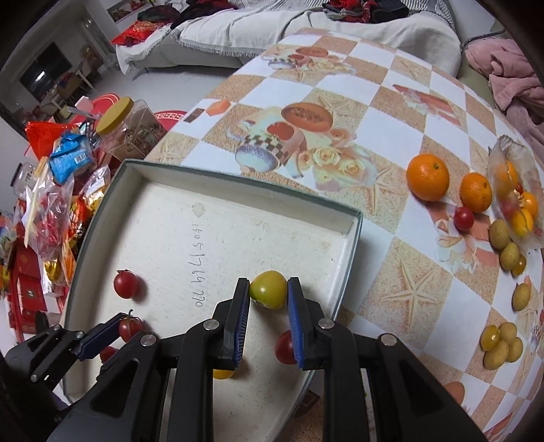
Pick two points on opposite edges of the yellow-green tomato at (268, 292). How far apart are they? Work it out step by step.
Real size ≈ 2.1 cm
Opposite edges: (268, 270), (268, 308)
Size in the image = 308 − 270 = 38 px
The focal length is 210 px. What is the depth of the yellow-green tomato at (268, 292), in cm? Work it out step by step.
Distance from the camera = focal length × real size ÷ size in the image = 210 × 2.1 ÷ 38 = 11.6 cm
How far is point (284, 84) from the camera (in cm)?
20.4
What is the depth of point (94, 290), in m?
0.154
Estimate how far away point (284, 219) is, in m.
0.149
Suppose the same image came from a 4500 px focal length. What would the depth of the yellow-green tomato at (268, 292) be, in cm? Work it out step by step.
Distance from the camera = focal length × real size ÷ size in the image = 4500 × 2.1 ÷ 38 = 248.7 cm
